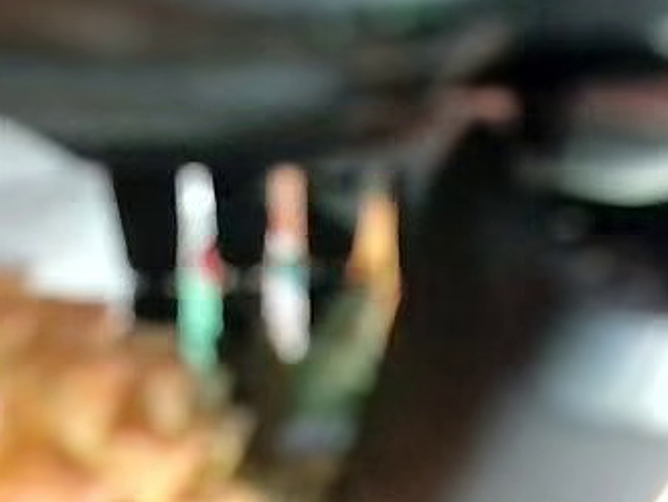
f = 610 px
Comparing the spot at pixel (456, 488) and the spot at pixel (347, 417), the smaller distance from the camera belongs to the spot at pixel (456, 488).
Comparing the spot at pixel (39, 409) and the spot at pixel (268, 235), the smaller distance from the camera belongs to the spot at pixel (39, 409).
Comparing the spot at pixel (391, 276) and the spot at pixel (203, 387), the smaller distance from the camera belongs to the spot at pixel (391, 276).
